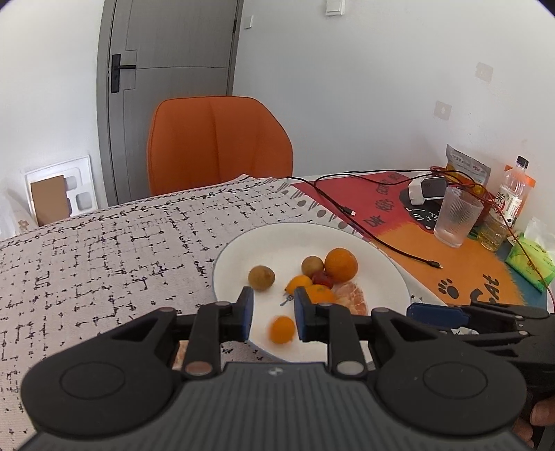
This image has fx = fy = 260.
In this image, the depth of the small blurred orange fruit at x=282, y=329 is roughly 20.8 cm.
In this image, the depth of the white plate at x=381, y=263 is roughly 29.4 cm.
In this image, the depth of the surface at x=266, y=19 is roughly 109.8 cm.
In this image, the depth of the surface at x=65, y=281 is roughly 23.4 cm.
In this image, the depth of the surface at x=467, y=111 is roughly 54.8 cm.
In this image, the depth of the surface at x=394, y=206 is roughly 54.7 cm.
